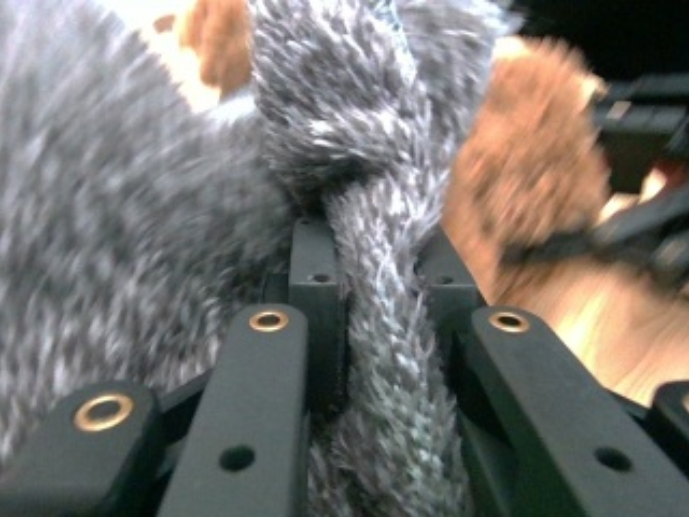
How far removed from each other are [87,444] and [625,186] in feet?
0.85

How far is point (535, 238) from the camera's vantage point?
204 mm

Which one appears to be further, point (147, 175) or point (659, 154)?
point (659, 154)

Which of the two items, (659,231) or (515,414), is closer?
(515,414)

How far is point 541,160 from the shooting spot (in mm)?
193

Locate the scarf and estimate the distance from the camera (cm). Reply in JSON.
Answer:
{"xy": [384, 324], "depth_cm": 8.3}

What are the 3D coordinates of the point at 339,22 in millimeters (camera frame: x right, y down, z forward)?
(-1, -46, 91)

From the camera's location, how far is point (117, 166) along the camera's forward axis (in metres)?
0.10

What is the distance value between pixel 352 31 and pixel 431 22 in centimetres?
1.9

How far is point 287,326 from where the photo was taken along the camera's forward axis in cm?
7.4

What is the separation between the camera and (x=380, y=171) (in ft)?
0.31

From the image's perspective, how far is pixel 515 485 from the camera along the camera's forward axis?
0.07 m

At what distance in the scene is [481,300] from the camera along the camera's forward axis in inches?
3.41

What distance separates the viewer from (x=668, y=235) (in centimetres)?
19.2

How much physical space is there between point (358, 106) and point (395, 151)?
0.01 m

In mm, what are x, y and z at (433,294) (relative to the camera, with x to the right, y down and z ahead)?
(16, 6, 84)

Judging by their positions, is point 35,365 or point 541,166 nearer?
point 35,365

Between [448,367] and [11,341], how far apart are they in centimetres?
8.2
